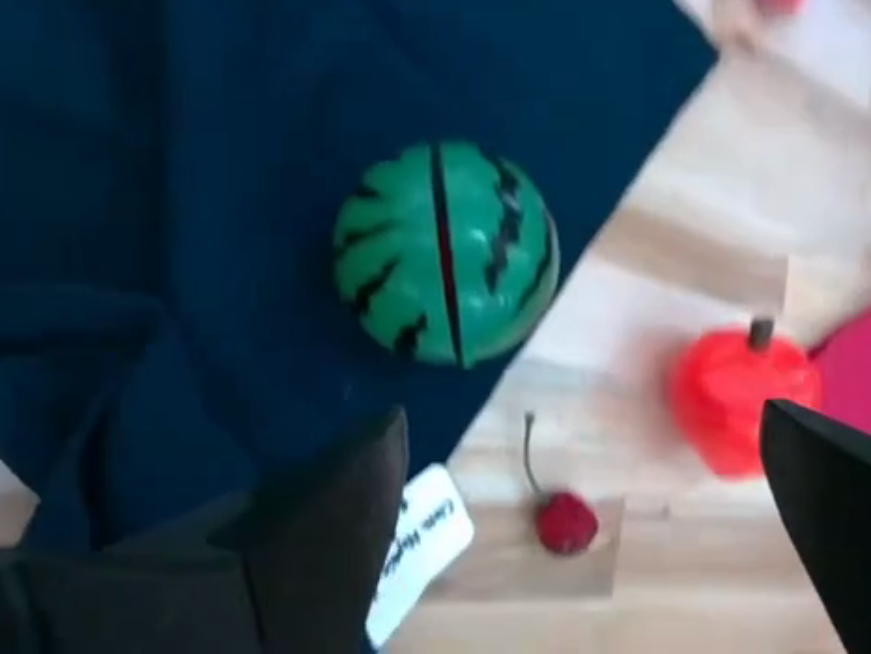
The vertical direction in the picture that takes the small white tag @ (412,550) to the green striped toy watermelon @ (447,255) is up.
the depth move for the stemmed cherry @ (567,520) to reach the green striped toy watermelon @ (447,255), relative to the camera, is closer
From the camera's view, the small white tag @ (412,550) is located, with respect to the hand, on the left.
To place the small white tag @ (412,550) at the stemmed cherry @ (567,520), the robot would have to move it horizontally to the right in the image.
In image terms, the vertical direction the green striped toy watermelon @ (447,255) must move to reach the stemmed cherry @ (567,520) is down.
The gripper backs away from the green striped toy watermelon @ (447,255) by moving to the right.
